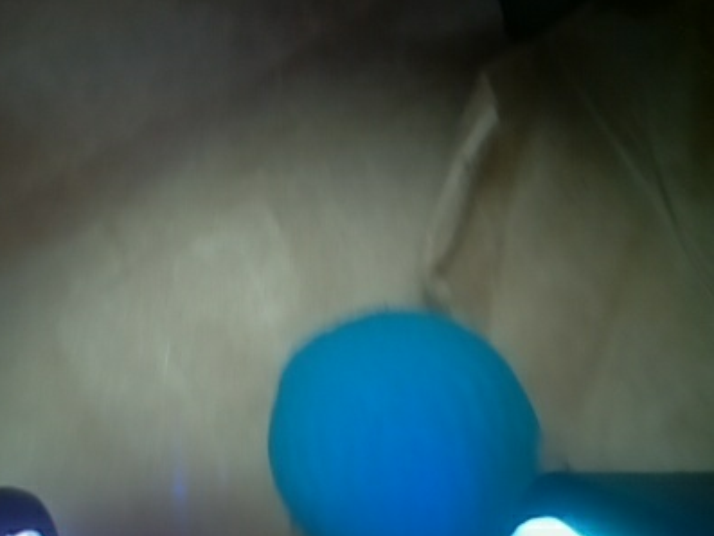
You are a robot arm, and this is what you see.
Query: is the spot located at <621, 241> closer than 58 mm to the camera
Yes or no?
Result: No.
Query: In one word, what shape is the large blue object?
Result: Round
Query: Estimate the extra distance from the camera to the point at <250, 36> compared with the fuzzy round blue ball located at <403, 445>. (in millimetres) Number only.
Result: 31
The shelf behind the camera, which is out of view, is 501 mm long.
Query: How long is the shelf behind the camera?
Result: 501 mm
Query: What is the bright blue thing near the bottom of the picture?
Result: A ball
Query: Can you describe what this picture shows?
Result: A blurry close-up shows a round blue object in front of a creased tan surface, with parts of a gripper at the bottom edge.
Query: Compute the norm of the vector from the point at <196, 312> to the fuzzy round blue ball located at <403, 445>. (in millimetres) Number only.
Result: 51
